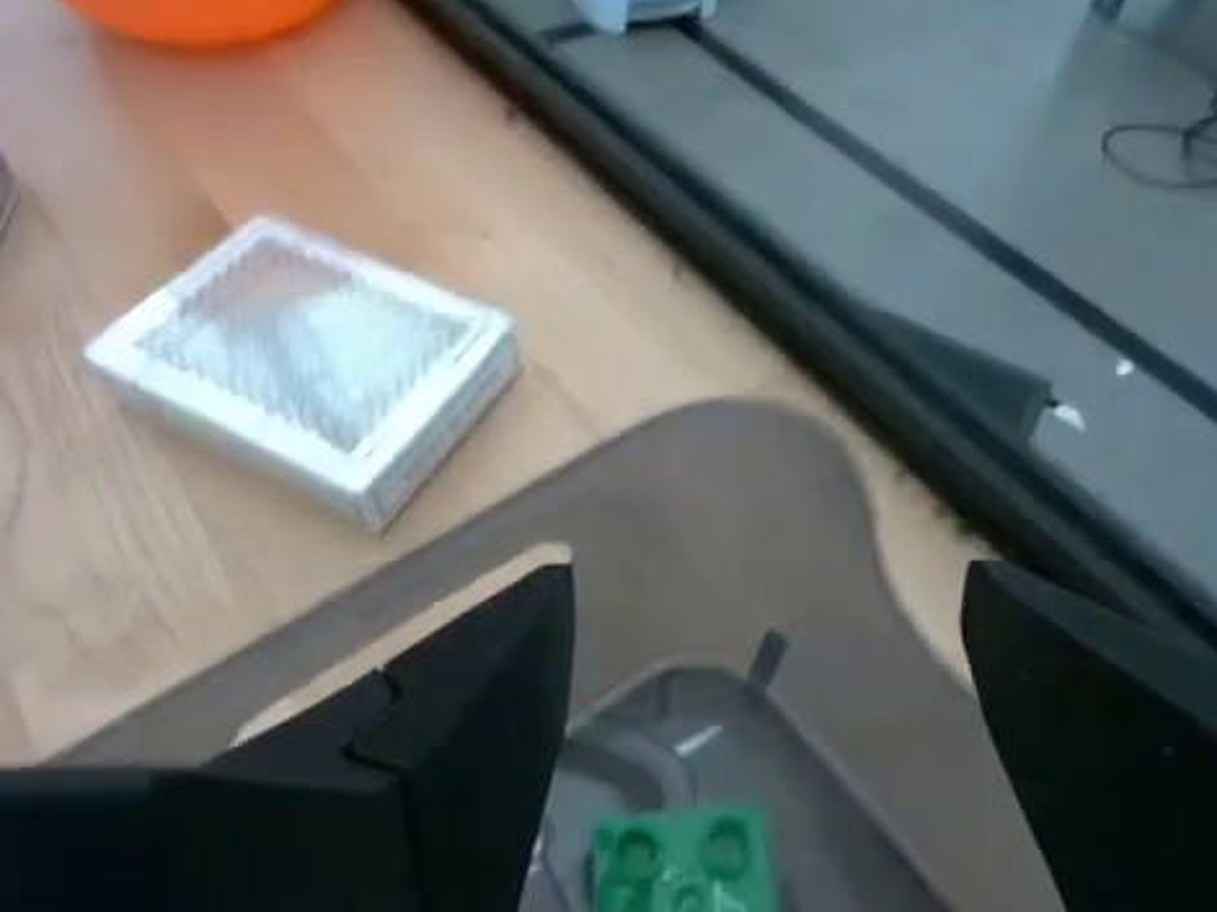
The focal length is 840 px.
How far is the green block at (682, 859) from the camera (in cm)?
14.8
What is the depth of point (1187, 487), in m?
1.30
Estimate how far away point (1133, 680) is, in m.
0.07
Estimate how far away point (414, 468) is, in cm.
20.9
